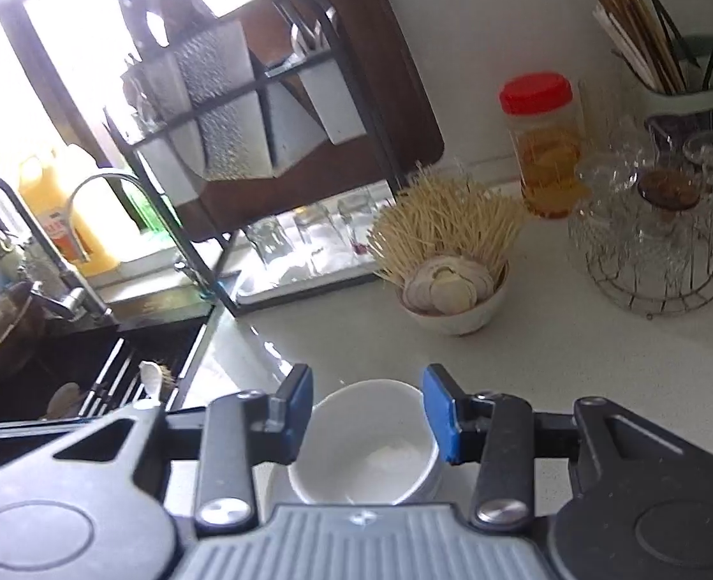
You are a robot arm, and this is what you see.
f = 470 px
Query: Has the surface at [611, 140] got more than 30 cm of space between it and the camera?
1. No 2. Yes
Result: 2.
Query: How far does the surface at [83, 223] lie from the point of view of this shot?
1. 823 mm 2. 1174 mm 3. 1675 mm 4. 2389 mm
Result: 1.
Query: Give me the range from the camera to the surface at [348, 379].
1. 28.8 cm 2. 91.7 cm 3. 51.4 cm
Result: 3.
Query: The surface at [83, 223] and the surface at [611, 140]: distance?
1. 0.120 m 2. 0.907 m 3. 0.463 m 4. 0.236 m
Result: 2.
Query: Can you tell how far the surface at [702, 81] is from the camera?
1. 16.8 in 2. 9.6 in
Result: 1.
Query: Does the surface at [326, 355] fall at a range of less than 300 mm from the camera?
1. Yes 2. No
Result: 2.
